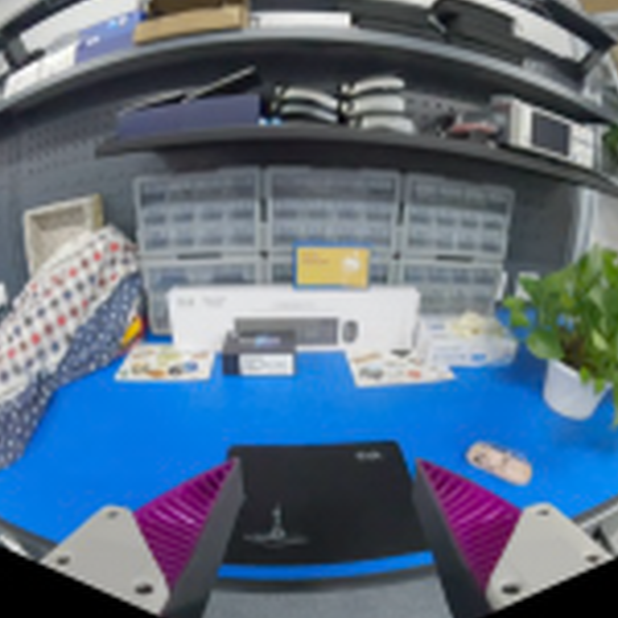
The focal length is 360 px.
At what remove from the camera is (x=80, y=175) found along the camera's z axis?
822 mm

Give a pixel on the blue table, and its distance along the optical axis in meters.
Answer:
(109, 442), 0.500 meters

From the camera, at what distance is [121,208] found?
2.865 ft

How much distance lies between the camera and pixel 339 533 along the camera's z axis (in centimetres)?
37.2

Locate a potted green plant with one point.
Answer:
(603, 327)

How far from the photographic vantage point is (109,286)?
0.748 metres

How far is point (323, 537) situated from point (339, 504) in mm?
57

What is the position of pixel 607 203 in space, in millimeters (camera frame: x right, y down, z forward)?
(995, -371, 849)

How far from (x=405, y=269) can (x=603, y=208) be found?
0.800 meters

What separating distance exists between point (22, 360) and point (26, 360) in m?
0.010

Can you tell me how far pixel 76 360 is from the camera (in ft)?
2.132

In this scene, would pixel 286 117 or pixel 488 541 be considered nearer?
pixel 488 541

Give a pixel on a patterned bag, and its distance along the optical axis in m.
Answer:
(47, 339), 0.592 m

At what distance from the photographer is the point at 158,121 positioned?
59.1 cm

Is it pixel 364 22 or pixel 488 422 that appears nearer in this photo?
pixel 488 422

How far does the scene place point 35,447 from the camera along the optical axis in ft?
1.493

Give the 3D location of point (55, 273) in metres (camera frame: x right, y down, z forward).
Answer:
(-0.579, -0.086, 0.669)

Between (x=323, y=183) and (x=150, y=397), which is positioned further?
(x=323, y=183)

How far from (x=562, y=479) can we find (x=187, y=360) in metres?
0.756

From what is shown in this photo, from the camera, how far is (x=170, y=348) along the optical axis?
2.611 ft
